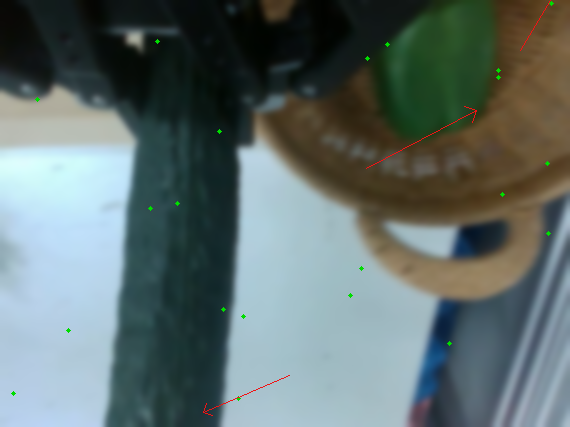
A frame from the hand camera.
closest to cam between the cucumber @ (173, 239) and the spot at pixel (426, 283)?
Between the cucumber @ (173, 239) and the spot at pixel (426, 283), the one that comes first in depth is the cucumber @ (173, 239).
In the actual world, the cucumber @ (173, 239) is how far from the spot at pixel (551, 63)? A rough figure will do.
Measured in 3D, the distance from the cucumber @ (173, 239) to the spot at pixel (551, 63) is 0.31 m.
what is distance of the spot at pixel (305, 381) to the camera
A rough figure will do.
In this image, the depth of the spot at pixel (305, 381) is roughly 0.55 m.
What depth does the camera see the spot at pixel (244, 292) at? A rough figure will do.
The spot at pixel (244, 292) appears at a camera distance of 0.48 m.
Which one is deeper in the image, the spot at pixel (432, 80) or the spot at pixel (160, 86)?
Between the spot at pixel (432, 80) and the spot at pixel (160, 86), the one that lies farther from the camera is the spot at pixel (432, 80).
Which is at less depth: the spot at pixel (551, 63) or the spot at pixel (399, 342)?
Between the spot at pixel (551, 63) and the spot at pixel (399, 342), the one that comes first in depth is the spot at pixel (551, 63).
